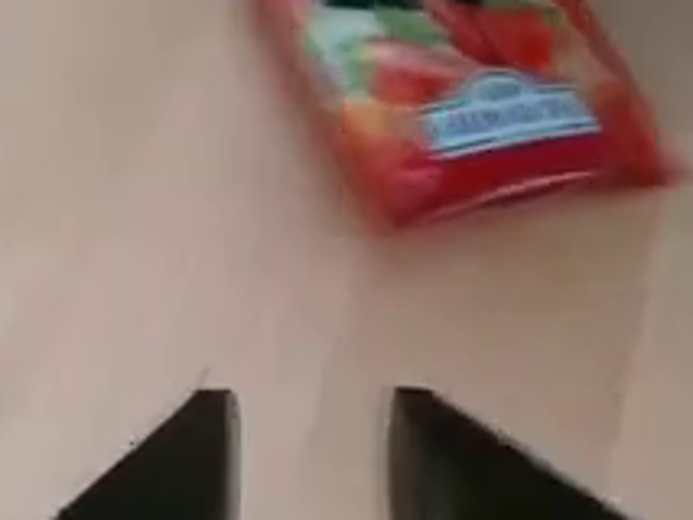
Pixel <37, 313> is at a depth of 0.173m.
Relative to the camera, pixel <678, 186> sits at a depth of 0.205m.
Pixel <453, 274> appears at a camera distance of 0.189m.
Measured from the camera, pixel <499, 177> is 0.187m away.
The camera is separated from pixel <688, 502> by 0.176m.
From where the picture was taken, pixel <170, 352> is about 0.174m away.
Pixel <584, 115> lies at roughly 0.197m from the camera.
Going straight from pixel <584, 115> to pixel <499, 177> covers 0.023m.
